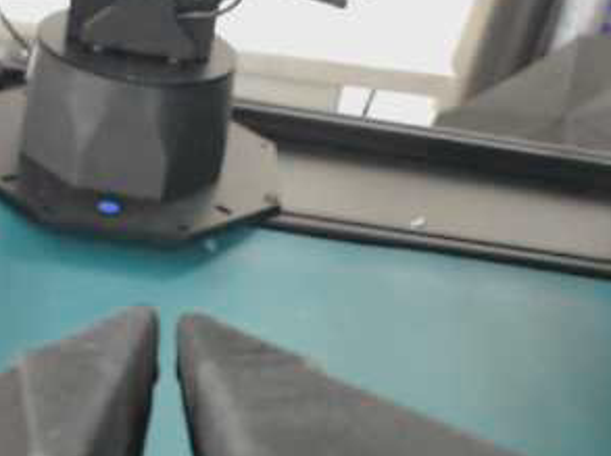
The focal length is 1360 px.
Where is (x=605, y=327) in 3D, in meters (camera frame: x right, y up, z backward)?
(0.177, -0.060, -0.820)

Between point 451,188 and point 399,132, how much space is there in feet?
0.21

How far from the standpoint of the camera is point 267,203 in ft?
2.76

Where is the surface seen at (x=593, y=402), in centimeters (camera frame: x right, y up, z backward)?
(15.4, -9.5, -74.3)

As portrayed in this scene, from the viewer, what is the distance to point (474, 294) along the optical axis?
2.694 ft

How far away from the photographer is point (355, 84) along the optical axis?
1.48 metres

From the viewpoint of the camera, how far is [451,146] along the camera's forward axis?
99.5 cm

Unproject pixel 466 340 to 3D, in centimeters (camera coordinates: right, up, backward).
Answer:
(9.0, -6.3, -77.1)

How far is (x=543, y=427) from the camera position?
710 millimetres

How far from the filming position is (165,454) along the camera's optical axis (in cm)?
61.6

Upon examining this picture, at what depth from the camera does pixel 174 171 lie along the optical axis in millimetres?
807

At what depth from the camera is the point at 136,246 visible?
78.6 cm

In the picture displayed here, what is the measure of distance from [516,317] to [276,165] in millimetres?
191

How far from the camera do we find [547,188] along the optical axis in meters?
0.99

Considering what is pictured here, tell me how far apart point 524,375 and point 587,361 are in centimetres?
4.9

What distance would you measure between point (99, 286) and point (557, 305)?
0.28 meters

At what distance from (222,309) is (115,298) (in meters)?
0.06
